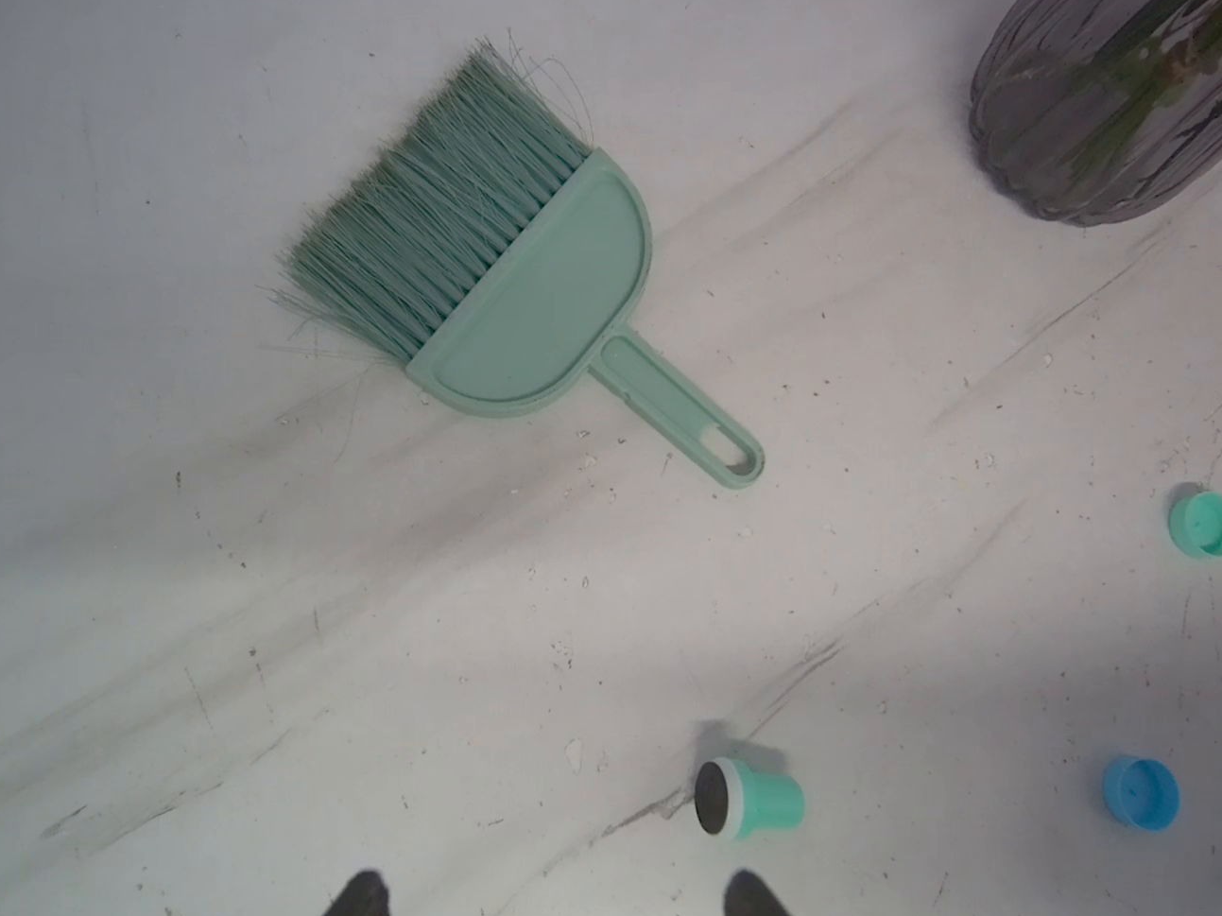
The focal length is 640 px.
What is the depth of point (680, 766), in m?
0.244
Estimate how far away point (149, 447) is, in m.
0.242
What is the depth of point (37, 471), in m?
0.237
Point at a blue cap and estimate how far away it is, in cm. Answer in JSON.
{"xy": [1143, 795], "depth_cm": 25.7}
